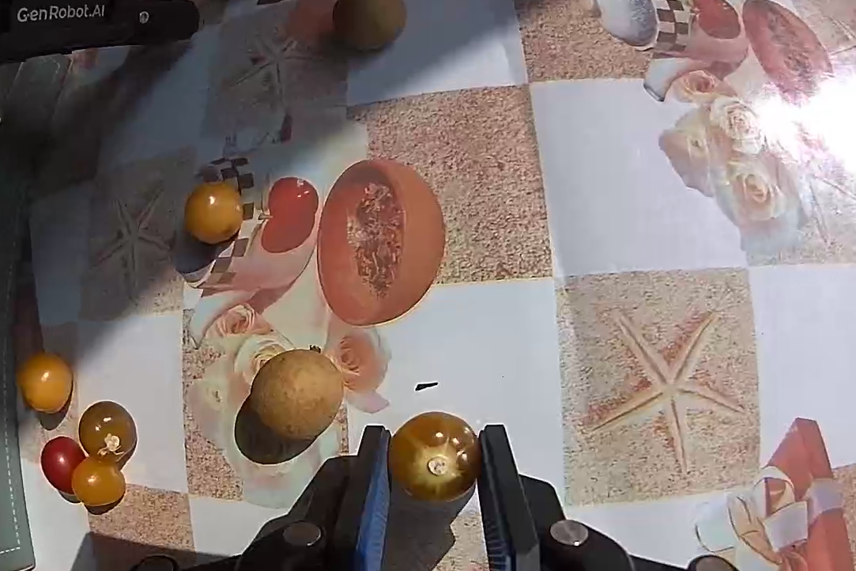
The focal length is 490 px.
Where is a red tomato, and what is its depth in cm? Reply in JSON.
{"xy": [63, 455], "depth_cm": 14.7}
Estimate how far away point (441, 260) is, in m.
0.14
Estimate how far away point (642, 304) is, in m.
0.13
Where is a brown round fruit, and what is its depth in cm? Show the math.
Location: (296, 391)
Opposite edges: (264, 364), (331, 421)
Span in pixels = √((331 − 264)² + (421 − 364)²) = 88 px
True span ≈ 2.4 cm
Depth = focal length × true span ÷ span in pixels = 490 × 2.4 ÷ 88 = 13.4 cm
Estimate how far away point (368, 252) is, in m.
0.15
